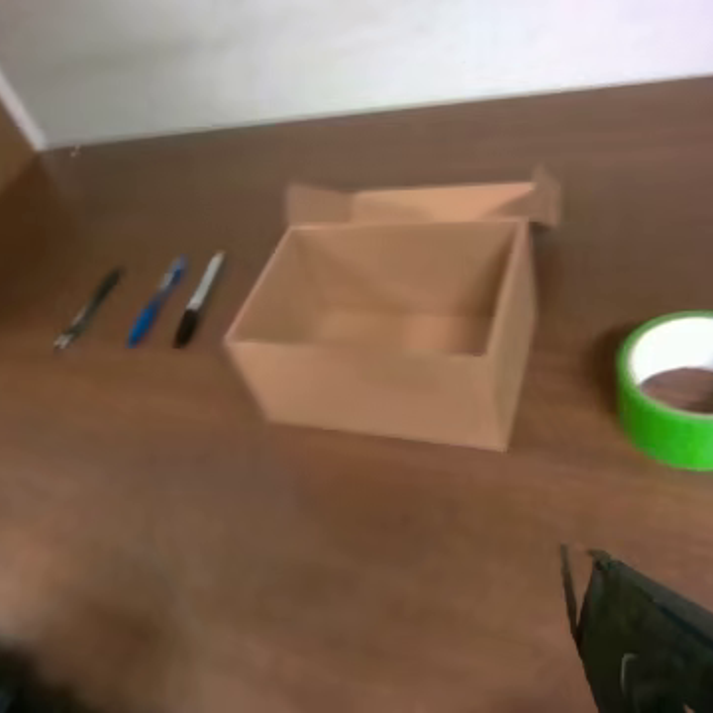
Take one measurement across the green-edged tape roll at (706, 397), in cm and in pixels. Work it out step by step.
Actual size: about 9.9 cm
Edges: (706, 311), (706, 470)
Size in pixels = 470 - 311 = 159 px
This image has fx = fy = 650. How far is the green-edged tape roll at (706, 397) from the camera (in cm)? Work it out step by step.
Distance from the camera = focal length * actual size / size in pixels = 650 * 9.9 / 159 = 40.5 cm
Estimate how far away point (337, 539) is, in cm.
44.9
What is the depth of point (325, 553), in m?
0.446
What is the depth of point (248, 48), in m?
0.847
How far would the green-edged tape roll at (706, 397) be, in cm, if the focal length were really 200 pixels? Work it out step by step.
Distance from the camera = focal length * actual size / size in pixels = 200 * 9.9 / 159 = 12.5 cm
